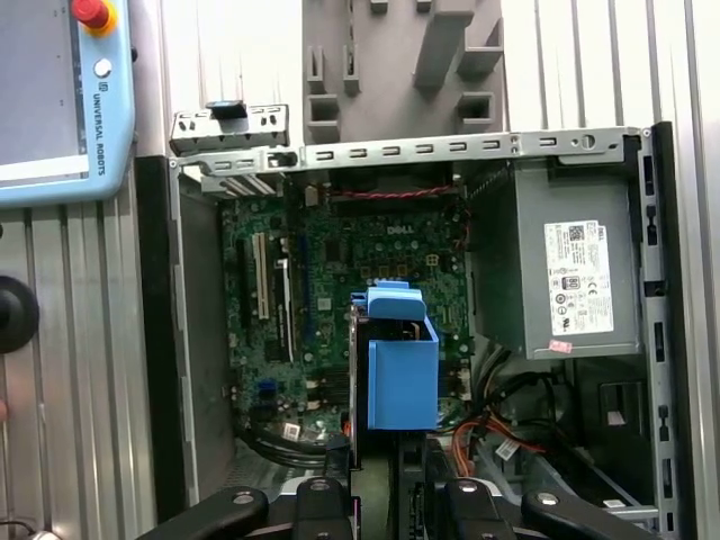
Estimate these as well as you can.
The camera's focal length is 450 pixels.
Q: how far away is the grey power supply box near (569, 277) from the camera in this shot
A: 30.5 centimeters
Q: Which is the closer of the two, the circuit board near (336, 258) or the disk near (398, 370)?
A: the disk
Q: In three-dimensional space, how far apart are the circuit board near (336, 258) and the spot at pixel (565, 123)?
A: 27.9 centimeters
